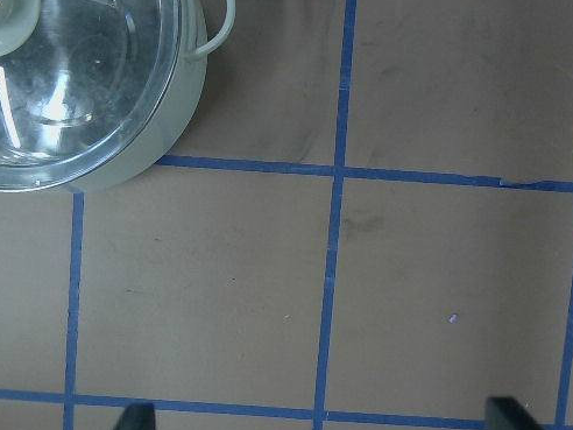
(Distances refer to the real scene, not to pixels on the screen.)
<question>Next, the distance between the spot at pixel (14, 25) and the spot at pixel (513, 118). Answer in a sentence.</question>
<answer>The 3D distance between the spot at pixel (14, 25) and the spot at pixel (513, 118) comes to 41.9 centimeters.</answer>
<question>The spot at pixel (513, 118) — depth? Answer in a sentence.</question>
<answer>The depth of the spot at pixel (513, 118) is 50.3 centimeters.</answer>
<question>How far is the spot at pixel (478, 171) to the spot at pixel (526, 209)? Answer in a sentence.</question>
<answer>As the crow flies, the spot at pixel (478, 171) to the spot at pixel (526, 209) is 5.9 centimeters.</answer>
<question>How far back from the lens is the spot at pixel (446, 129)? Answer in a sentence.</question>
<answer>The picture puts the spot at pixel (446, 129) at a depth of 50.4 centimeters.</answer>
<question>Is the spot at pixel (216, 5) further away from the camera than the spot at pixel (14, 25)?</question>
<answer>yes</answer>
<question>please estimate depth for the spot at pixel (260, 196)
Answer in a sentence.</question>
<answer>Looking through the camera, the spot at pixel (260, 196) is about 50.8 centimeters away.</answer>
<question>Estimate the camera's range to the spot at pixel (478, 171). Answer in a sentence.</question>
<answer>The distance from the camera to the spot at pixel (478, 171) is 50.8 centimeters.</answer>
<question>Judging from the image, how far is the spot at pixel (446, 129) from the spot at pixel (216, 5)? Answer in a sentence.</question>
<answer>The spot at pixel (216, 5) lies at a distance from the spot at pixel (446, 129) of about 24.2 centimeters.</answer>
